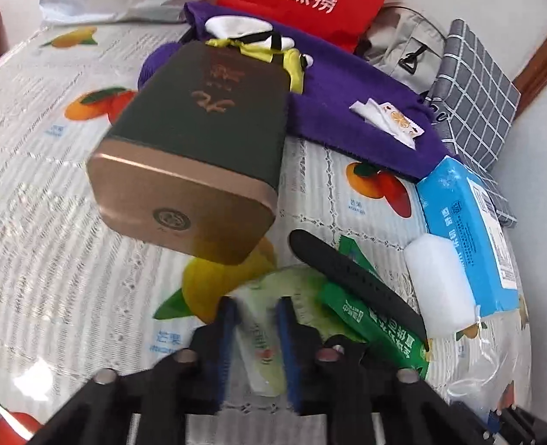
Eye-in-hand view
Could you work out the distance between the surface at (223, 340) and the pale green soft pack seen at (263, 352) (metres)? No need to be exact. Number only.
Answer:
0.03
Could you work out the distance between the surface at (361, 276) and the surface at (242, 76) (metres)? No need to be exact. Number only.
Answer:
0.13
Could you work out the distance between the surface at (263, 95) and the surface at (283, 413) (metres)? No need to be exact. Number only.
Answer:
0.17
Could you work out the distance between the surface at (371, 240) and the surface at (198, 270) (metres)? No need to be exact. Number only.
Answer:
0.13
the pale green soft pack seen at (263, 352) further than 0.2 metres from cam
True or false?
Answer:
false
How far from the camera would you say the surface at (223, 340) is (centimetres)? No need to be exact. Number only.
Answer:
8
